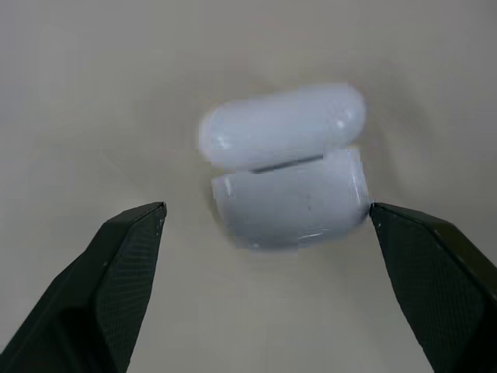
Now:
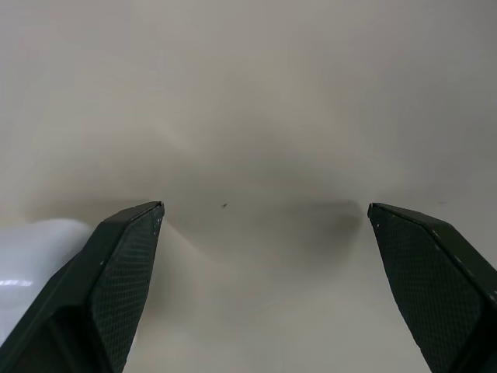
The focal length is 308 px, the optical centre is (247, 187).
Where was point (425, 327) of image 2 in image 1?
on the gripper
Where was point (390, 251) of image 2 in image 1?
on the gripper
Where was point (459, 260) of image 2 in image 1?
on the gripper
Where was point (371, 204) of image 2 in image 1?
on the gripper
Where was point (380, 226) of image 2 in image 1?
on the gripper
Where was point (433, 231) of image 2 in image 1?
on the gripper
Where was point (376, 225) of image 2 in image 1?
on the gripper
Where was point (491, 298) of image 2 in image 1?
on the gripper
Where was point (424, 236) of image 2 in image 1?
on the gripper
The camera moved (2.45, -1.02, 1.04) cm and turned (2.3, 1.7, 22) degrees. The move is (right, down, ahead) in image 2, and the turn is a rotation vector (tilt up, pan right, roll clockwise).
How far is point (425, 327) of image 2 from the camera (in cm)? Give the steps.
Same point in image 1: it moves with the camera, so can't triangulate
Depth ~ 7.0 cm
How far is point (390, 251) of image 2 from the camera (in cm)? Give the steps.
Same point in image 1: it moves with the camera, so can't triangulate
Depth ~ 8.8 cm
